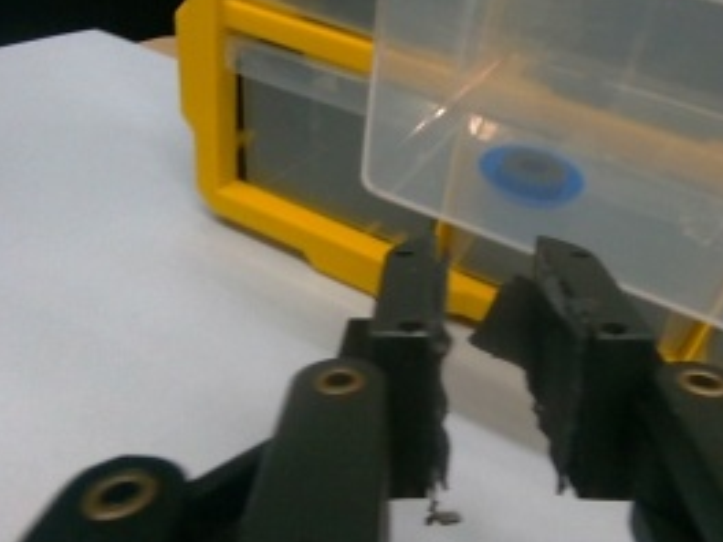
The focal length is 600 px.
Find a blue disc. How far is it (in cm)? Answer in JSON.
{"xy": [527, 171], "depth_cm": 14.2}
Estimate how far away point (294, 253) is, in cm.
31.8
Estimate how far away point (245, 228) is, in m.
0.328
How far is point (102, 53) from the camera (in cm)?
49.3
